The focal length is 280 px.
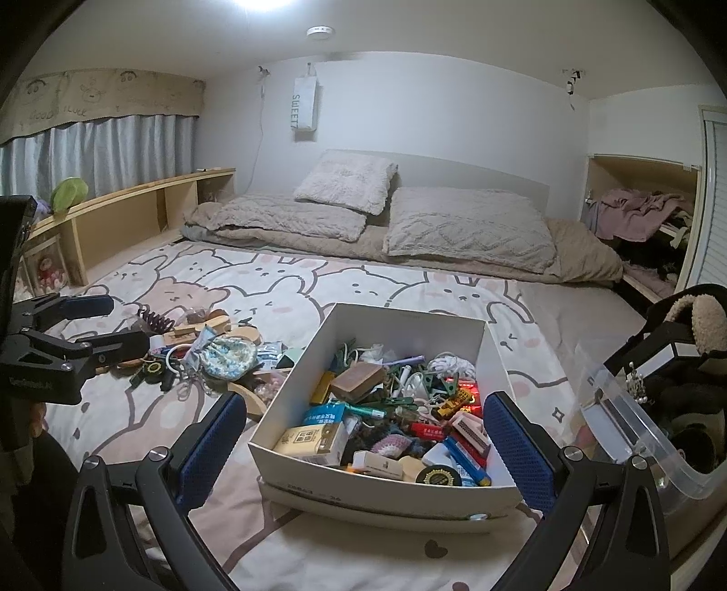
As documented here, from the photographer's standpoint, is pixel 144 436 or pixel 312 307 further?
pixel 312 307

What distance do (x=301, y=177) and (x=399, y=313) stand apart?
1.211 m

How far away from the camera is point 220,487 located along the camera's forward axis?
0.263 m

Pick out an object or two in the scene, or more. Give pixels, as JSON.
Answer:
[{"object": "white box", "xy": [386, 478]}]

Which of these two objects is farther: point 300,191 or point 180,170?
point 180,170

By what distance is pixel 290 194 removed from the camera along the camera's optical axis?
3.936 feet

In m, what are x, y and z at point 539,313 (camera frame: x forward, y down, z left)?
(0.690, 0.000, -0.492)

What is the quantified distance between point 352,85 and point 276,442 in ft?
4.945

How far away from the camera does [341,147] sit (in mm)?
1244

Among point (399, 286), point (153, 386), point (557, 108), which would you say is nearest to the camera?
point (153, 386)

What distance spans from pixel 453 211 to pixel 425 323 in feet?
2.393

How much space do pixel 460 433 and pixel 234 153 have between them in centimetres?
172.8

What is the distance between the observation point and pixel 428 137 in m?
1.152

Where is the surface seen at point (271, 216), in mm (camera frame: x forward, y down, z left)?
(1055, -395, 388)

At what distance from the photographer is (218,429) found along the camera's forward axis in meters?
0.083

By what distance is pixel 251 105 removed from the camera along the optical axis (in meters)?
1.165

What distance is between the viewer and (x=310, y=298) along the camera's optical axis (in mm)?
730

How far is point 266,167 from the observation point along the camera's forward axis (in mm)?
1349
